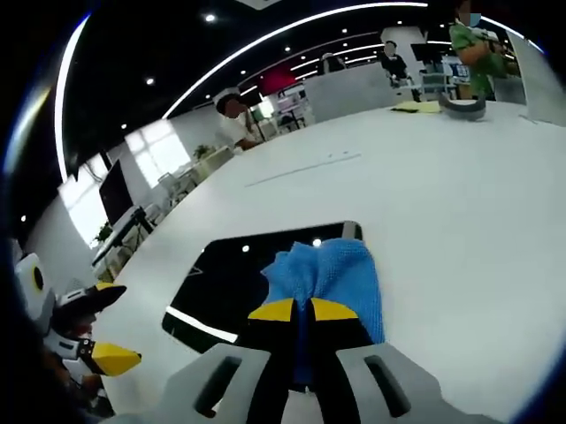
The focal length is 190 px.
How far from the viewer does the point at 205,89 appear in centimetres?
403.4

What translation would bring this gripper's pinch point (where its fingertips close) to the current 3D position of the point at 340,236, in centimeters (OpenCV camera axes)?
(3.2, -3.8, 4.7)

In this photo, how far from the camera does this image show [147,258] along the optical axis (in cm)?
37.6

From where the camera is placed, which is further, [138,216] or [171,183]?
[171,183]

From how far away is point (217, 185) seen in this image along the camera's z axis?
58.8cm

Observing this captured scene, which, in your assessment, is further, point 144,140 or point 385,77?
point 144,140

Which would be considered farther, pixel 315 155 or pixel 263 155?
pixel 263 155

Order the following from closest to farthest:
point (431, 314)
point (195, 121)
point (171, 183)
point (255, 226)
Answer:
point (431, 314), point (255, 226), point (171, 183), point (195, 121)

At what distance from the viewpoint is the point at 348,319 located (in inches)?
3.20

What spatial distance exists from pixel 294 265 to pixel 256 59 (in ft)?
18.837

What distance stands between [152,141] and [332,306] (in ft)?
18.050

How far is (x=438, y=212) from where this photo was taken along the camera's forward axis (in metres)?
0.147

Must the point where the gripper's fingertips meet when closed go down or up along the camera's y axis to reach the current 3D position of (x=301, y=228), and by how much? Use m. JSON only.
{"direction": "up", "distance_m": 0.044}

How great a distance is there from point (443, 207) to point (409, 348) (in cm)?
14.2

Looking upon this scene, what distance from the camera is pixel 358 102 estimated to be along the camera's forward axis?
760 millimetres

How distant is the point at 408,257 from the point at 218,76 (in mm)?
5712

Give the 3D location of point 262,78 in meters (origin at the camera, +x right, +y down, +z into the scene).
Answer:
(-0.495, -2.153, 2.249)

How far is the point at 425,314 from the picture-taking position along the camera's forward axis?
8.9cm

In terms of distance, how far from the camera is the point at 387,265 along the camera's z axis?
0.134 m

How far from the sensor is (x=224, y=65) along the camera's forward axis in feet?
10.864

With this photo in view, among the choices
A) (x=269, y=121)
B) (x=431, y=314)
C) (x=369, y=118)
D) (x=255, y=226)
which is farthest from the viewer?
(x=269, y=121)

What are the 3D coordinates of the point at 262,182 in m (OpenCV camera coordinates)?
(-0.073, -0.081, 0.416)

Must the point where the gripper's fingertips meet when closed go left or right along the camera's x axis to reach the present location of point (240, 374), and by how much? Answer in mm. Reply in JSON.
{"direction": "left", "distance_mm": 29}

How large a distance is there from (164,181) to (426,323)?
421.5 centimetres

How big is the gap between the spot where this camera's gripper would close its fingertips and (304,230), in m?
0.087

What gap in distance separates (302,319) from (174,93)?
5378 millimetres

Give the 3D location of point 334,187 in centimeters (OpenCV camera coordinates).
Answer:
(5.8, -4.4, 26.5)
